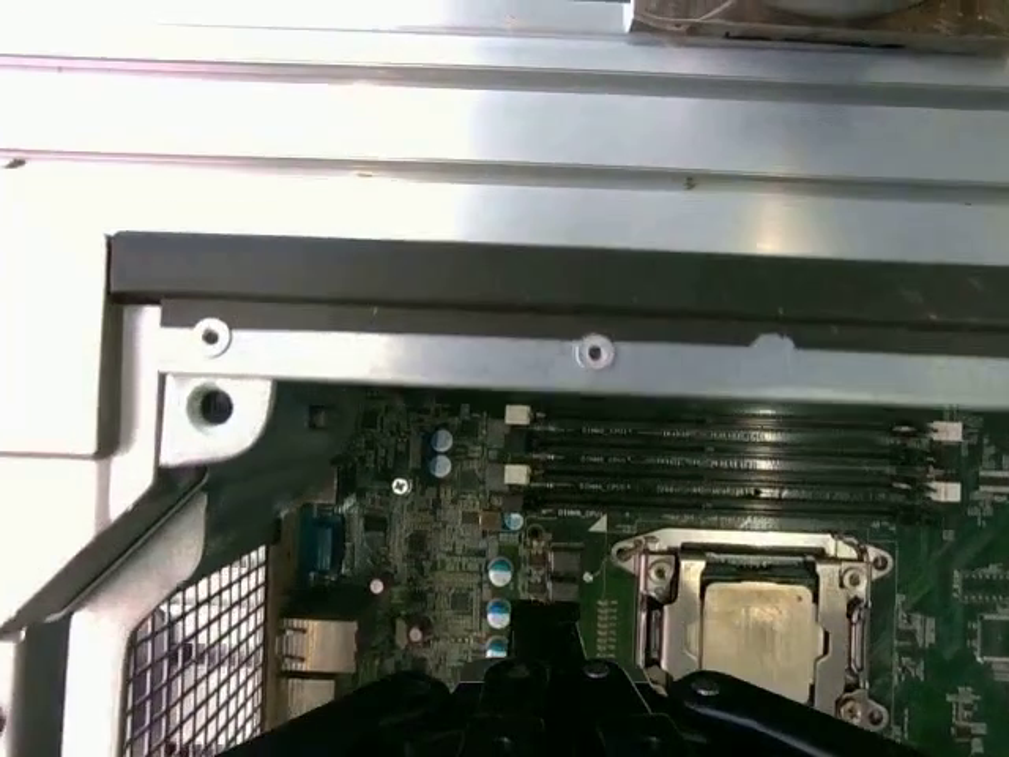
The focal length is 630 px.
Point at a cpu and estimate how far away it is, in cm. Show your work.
Location: (757, 623)
Endpoints: (702, 634), (821, 645)
Size in the image = √((821 - 702)² + (645 - 634)²) = 120 px
Real size ≈ 4.3 cm
Depth = focal length · real size / size in the image = 630 · 4.3 / 120 = 22.6 cm
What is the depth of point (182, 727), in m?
0.143
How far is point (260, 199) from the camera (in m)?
0.254
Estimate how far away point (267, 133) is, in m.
0.254
